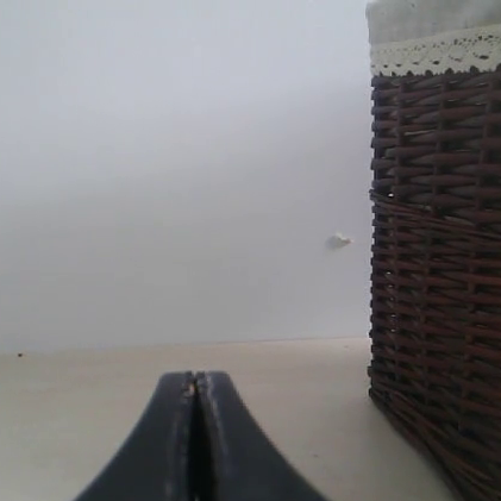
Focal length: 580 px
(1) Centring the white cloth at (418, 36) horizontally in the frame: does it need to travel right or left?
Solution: left
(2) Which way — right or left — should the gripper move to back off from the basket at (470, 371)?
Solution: left
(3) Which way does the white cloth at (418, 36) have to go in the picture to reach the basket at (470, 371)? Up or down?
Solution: down
